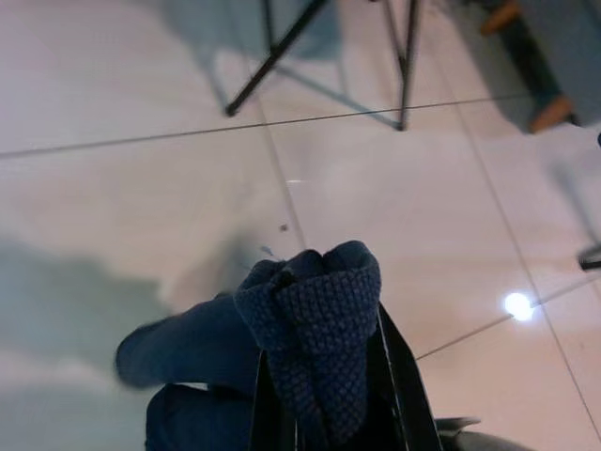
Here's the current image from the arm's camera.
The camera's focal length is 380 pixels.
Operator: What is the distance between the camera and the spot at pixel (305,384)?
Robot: 6.9 centimetres
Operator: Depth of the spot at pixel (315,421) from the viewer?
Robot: 6.7 centimetres
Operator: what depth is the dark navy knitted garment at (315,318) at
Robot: 6.3 centimetres
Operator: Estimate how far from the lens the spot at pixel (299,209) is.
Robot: 74.1 centimetres
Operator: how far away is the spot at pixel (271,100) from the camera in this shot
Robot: 78.8 centimetres
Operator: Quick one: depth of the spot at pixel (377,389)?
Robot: 6.4 centimetres
